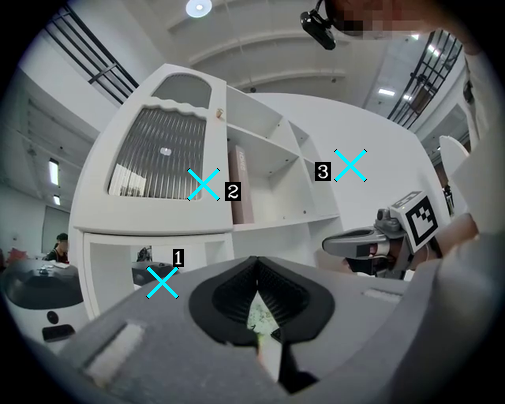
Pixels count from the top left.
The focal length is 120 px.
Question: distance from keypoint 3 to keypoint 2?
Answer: 114.0 centimeters

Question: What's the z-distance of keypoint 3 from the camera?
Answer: 83.7 centimeters

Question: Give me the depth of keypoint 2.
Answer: 23.0 centimeters

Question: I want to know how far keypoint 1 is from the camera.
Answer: 4.5 centimeters

